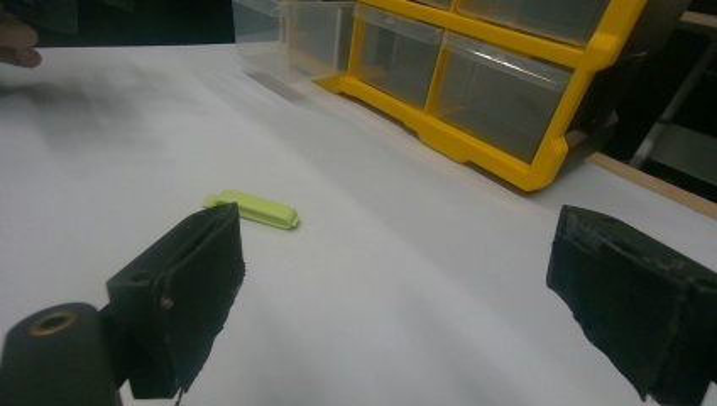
Using depth, how far is pixel <26, 237> from pixel <626, 369>? Give it in centimeters. Leave out the unit.
27.7
Quick one: depth of pixel <626, 369>? Give it in centimeters. Leave out the unit.
7.0
I want to know how far pixel <337, 100> is from the camera. Give it in centimeters. Leave out the unit.
44.3
